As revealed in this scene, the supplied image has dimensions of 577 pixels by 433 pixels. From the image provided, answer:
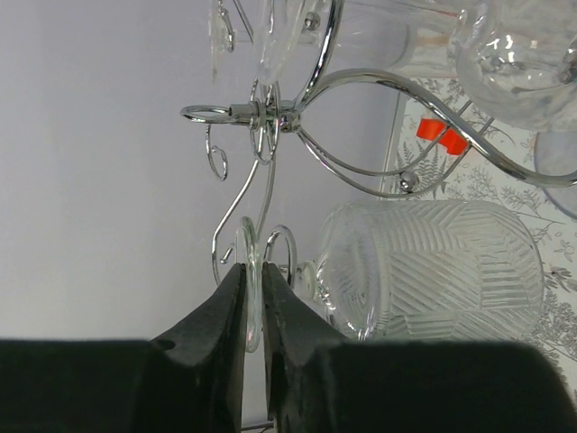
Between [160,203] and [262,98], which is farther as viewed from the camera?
[160,203]

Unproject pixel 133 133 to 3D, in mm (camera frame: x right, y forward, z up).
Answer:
(-242, 591, 129)

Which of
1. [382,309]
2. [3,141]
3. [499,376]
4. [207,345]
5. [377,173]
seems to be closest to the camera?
[499,376]

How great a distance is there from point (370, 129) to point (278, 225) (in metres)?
0.242

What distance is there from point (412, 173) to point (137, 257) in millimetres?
471

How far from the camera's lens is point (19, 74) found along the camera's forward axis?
20.18 inches

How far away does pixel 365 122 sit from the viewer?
717 millimetres

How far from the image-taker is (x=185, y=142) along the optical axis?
622 mm

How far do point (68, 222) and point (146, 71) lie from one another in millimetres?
269

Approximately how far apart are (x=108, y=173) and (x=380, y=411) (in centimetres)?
64.4

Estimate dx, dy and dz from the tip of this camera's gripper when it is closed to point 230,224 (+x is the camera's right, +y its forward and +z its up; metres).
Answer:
(-0.092, 0.548, 0.006)

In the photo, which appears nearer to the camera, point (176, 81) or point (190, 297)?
point (176, 81)

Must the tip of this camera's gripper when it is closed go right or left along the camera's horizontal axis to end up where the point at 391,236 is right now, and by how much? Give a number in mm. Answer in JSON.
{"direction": "right", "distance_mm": 51}

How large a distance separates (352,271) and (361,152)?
1.997 feet

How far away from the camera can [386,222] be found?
15.5 centimetres

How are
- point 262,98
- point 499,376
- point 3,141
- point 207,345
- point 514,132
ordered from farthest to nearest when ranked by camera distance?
point 3,141 > point 514,132 > point 262,98 > point 207,345 > point 499,376

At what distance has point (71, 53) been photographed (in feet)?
1.727

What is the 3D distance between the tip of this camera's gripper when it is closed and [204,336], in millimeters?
73

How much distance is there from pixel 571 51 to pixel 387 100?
0.548m

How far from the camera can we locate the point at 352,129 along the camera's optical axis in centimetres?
71.5

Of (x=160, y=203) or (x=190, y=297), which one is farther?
(x=190, y=297)

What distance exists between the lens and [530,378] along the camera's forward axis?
3.3 cm

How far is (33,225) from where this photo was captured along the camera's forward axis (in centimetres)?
58.4

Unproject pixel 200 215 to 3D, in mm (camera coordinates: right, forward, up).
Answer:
(-154, 672, 2)

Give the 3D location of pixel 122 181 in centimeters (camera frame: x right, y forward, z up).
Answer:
(-26.8, 60.8, 5.6)

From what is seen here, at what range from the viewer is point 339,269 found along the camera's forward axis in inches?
6.27

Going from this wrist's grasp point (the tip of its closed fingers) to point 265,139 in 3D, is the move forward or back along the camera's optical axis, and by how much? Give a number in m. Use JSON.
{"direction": "forward", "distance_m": 0.096}
